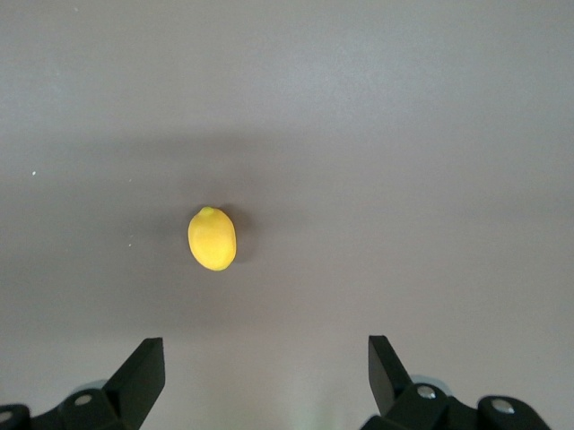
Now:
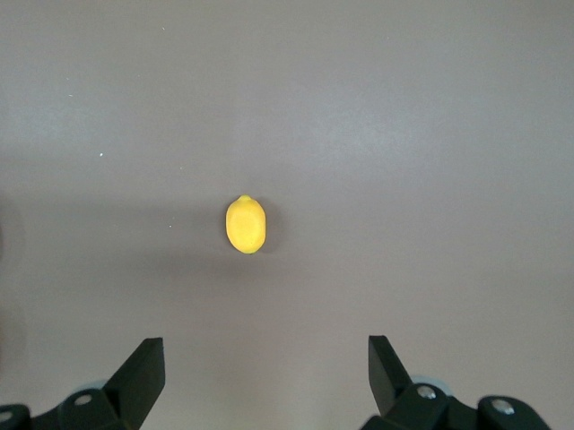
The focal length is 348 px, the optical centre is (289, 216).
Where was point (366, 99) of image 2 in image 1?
[338, 76]
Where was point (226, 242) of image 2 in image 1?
[195, 256]
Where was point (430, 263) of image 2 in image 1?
[423, 256]
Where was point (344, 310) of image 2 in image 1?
[334, 312]
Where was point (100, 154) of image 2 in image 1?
[33, 173]
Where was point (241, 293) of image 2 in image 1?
[220, 306]
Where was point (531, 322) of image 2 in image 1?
[534, 305]
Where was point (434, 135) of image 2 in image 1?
[422, 112]
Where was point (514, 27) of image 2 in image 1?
out of view
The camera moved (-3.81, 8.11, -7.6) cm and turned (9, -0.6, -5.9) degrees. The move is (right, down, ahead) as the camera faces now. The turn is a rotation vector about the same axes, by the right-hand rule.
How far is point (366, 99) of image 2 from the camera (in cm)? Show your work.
Same point in image 1: (338, 76)
Lens distortion: small
With the camera's turn undone = (338, 76) rotated by (-9, 0.6, 5.9) degrees = (350, 142)
Disparity in y = 142 - 99 = 43 px
Pixels from centre = 142 - 216 = -74 px
Depth = (focal length * move down - pixels from centre * move ahead) / disparity = (348 * 8.11 - (-74) * (-7.6)) / 43 = (2822.28 - 562.4) / 43 = 2259.88 / 43 = 52.6 cm
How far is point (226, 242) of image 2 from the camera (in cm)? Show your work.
Same point in image 1: (195, 256)
Lens distortion: small
With the camera's turn undone = (195, 256) rotated by (-9, 0.6, 5.9) degrees = (190, 302)
Disparity in y = 302 - 242 = 60 px
Pixels from centre = 302 - 216 = 86 px
Depth = (focal length * move down - pixels from centre * move ahead) / disparity = (348 * 8.11 - 86 * (-7.6)) / 60 = (2822.28 - (-653.6)) / 60 = 3475.88 / 60 = 57.9 cm
